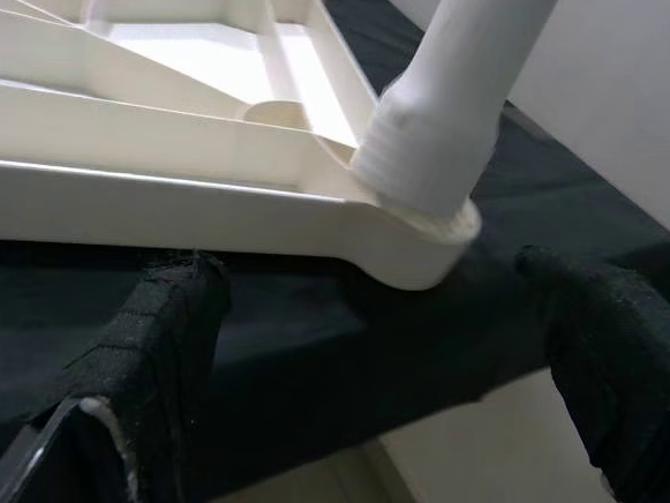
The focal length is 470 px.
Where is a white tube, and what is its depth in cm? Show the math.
Pixel: (424, 150)
Opposite edges: (421, 42), (511, 86)
Span in the image = √((511 - 421)² + (86 - 42)²) = 100 px
Actual span ≈ 4.4 cm
Distance from the camera = focal length × actual span / span in the image = 470 × 4.4 / 100 = 20.7 cm
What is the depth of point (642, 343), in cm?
6.7
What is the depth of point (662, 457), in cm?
6.4
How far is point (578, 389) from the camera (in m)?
0.082
